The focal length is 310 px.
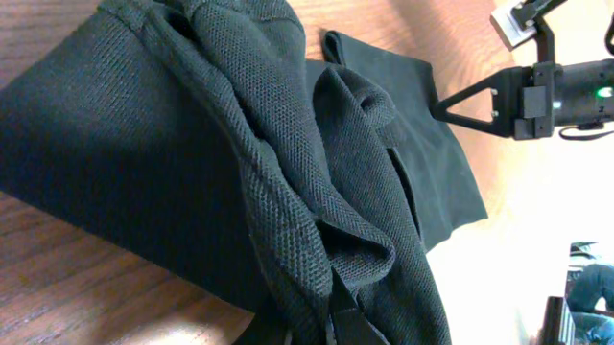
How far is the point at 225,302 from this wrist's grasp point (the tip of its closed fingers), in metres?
0.09

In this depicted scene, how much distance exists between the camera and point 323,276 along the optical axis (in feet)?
0.25

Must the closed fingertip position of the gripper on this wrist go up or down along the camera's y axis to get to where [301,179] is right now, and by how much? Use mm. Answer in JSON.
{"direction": "up", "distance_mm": 32}

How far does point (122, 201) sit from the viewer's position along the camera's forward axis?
0.13m

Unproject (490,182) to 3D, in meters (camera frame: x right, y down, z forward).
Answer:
(0.275, 0.015, 0.470)

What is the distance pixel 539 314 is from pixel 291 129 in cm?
60.8

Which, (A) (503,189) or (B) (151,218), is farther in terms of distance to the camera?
(A) (503,189)

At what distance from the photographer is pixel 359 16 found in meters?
0.32

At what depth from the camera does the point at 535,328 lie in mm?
476

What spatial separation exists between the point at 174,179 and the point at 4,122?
0.06m

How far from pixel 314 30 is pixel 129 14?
174mm

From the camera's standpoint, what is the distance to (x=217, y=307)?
6.47 inches

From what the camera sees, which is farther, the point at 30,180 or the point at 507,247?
the point at 507,247

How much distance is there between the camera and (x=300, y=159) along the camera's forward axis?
95mm

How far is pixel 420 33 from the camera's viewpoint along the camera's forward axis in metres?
0.41

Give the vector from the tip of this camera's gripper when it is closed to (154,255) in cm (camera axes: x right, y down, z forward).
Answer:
(-6.9, 0.4, 4.6)

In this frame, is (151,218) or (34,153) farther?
(151,218)

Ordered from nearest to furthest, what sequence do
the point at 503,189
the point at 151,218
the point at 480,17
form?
the point at 151,218, the point at 503,189, the point at 480,17

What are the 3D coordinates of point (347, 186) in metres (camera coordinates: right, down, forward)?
(0.022, 0.008, 0.178)

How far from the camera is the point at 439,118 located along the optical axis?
13.76 inches

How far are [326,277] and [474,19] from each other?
68.7cm

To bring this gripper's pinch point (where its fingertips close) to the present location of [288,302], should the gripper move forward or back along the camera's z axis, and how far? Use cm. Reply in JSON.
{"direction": "back", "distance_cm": 2.1}

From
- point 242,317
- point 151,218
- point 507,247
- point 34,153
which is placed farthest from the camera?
point 507,247

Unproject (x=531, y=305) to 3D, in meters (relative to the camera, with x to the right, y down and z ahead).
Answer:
(0.347, 0.208, 0.484)

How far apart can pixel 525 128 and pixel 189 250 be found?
295 mm

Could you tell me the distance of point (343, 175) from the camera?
180 millimetres

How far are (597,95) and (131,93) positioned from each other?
0.35 metres
